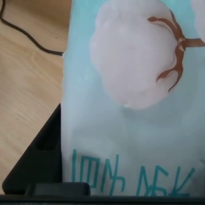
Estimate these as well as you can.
Pixel <4, 166> appears at a camera distance of twenty-two centimetres.
Pixel <3, 60> appears at a camera distance of thirty-two centimetres.
Along the camera's viewing axis, pixel <58, 57> is thirty-three centimetres out.
From where the picture was taken, pixel <4, 118> is about twenty-six centimetres away.
Pixel <17, 152> is at a depth of twenty-three centimetres.
The estimated depth of pixel <54, 66> from the camera is thirty-two centimetres.
The distance from the camera to pixel <17, 105> is twenty-seven centimetres.
